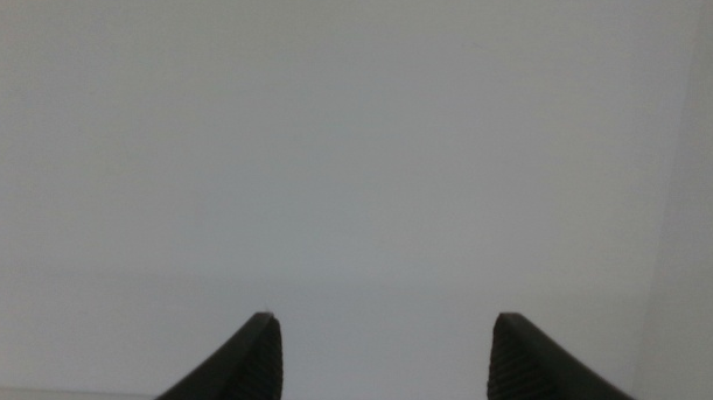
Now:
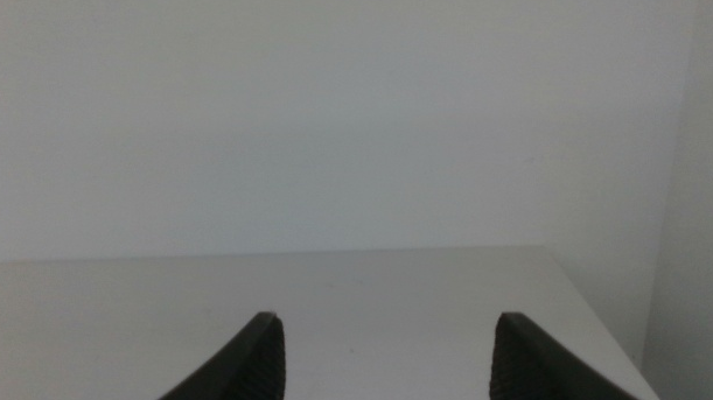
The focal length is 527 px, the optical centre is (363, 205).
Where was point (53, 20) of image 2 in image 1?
[67, 166]
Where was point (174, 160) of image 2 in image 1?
[165, 302]
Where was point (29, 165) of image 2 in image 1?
[20, 294]
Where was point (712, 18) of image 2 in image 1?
[687, 224]
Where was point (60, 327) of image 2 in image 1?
out of view
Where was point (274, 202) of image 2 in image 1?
hidden
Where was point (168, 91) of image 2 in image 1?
[169, 239]
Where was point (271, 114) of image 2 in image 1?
[266, 268]
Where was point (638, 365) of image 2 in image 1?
out of view
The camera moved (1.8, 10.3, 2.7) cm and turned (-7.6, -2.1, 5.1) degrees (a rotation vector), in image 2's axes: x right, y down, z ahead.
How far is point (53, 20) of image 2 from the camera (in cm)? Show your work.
In image 1: (67, 166)
Lens distortion: small
With the camera's turn undone = (67, 166) rotated by (7.6, 2.1, -5.1) degrees = (82, 122)
Disparity in y = 122 - 20 = 102 px
Pixels from centre = 122 - 205 = -83 px
Depth = (focal length · move down - pixels from centre · move ahead) / disparity = (527 · 10.3 - (-83) · 2.7) / 102 = (5428.1 - (-224.1)) / 102 = 5652.2 / 102 = 55.4 cm
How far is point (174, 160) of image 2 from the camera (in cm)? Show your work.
In image 1: (165, 302)
Lens distortion: small
With the camera's turn undone = (165, 302) rotated by (7.6, 2.1, -5.1) degrees = (196, 246)
Disparity in y = 246 - 160 = 86 px
Pixels from centre = 246 - 205 = 41 px
Depth = (focal length · move down - pixels from centre · move ahead) / disparity = (527 · 10.3 - 41 · 2.7) / 86 = (5428.1 - 110.7) / 86 = 5317.4 / 86 = 61.8 cm
